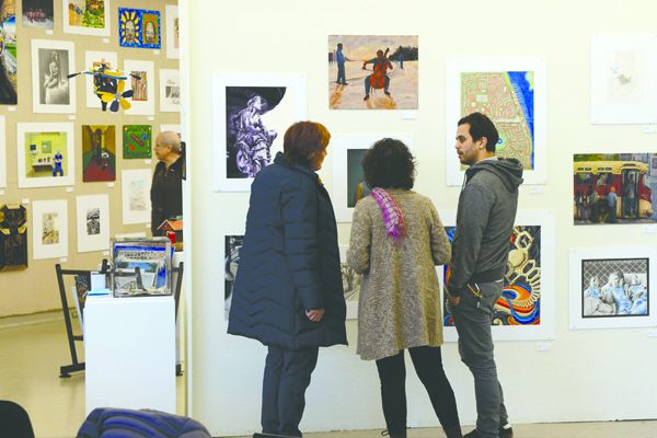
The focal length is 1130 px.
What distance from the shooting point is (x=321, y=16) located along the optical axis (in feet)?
21.9

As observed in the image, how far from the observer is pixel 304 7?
665 cm

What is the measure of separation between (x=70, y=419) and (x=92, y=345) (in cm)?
155

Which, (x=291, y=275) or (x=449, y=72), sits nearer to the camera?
(x=291, y=275)

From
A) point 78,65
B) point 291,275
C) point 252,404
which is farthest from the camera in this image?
point 78,65

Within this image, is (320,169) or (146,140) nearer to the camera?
(320,169)

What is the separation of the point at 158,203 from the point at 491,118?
3.40 metres

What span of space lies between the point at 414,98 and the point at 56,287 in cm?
538

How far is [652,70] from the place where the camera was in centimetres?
698

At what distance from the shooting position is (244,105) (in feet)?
21.7

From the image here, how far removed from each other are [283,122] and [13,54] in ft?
15.6

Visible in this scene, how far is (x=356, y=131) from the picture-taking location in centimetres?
673

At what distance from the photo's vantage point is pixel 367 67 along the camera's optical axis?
6715mm

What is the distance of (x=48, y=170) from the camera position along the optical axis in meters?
10.8

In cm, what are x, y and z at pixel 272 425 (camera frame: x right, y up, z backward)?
(-29, -107, -586)

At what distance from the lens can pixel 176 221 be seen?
8727 mm

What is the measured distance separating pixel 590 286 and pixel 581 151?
0.83m

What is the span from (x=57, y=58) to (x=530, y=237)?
5698mm

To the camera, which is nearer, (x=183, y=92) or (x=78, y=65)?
(x=183, y=92)

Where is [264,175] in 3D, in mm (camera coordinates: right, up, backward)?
(-324, 219, -5738)

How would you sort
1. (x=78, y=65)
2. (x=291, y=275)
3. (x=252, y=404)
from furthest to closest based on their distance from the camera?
(x=78, y=65) > (x=252, y=404) > (x=291, y=275)

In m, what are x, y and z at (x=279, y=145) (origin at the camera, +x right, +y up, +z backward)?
(-0.29, 0.44, -6.69)

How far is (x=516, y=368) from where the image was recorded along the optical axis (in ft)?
22.7
